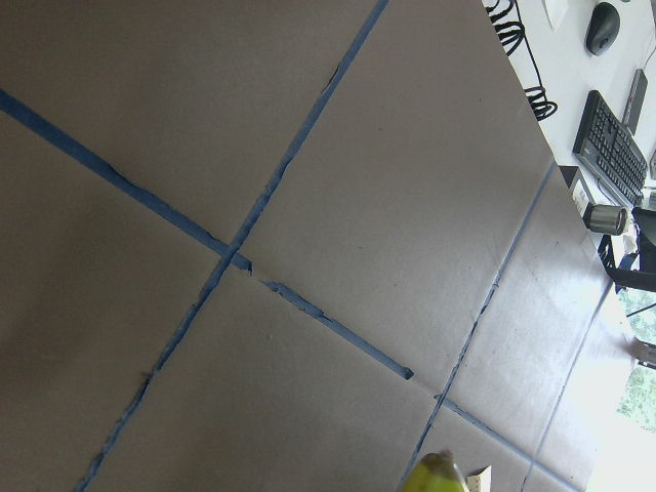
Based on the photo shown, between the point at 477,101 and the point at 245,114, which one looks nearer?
the point at 245,114

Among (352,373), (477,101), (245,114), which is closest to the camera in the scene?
(245,114)

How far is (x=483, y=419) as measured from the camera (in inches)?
28.29

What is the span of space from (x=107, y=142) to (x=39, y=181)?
4.7cm

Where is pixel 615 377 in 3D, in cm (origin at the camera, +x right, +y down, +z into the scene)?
(68.5, 30.8, 113.4)

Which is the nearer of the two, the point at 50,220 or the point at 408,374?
the point at 50,220

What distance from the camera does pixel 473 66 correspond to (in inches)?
21.58

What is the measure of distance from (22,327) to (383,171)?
33.4 cm

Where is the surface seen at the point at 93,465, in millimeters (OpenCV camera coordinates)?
(-167, 154, 338)

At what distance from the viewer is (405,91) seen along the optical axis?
48.2 cm

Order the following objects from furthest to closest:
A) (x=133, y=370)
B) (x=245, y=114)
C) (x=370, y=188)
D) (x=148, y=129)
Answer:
(x=370, y=188) > (x=245, y=114) > (x=133, y=370) > (x=148, y=129)

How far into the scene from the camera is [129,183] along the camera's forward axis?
0.32 meters

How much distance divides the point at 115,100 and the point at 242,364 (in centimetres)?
22.8

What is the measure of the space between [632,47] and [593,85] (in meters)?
0.23

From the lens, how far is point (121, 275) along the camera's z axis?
0.33 m

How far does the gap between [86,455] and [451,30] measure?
51.7 cm

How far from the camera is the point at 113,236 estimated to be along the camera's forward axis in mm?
319

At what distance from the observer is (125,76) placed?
308 millimetres

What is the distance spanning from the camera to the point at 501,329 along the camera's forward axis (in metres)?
0.71

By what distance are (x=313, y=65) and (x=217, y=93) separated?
0.10 metres

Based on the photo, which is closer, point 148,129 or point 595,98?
point 148,129

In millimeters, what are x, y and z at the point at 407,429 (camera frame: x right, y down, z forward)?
(98, 225, 591)

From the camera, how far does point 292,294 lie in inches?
16.98
